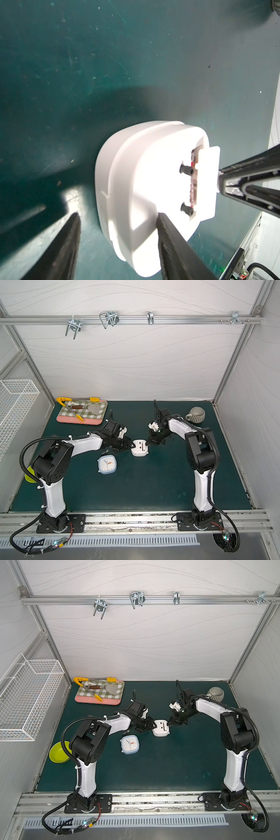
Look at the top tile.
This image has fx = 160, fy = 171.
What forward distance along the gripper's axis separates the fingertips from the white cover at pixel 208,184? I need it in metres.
0.027 metres.
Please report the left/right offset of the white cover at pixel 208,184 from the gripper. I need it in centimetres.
Right 6.7 centimetres.
